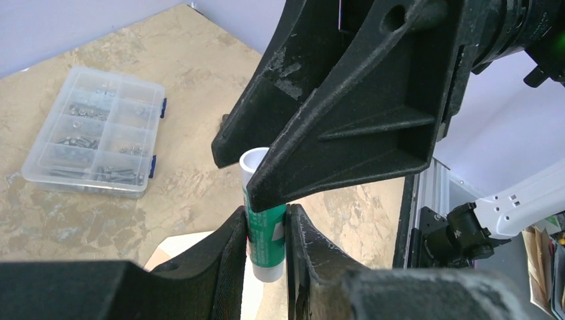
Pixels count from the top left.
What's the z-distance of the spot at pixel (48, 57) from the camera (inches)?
Approx. 19 inches.
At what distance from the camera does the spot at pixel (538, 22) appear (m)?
Approx. 0.15 metres.
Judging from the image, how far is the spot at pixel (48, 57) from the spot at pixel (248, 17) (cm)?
Approx. 44 centimetres.
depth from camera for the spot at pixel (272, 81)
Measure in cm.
Approx. 13 centimetres.
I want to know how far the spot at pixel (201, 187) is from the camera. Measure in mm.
Approx. 461 millimetres.
